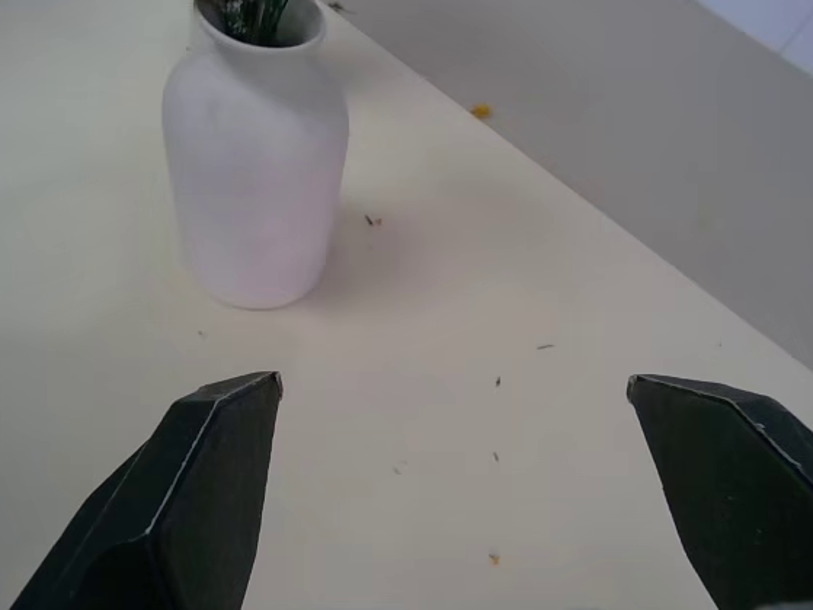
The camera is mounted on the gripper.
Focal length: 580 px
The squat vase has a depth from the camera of 0.226 m.
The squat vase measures 0.076 m across.
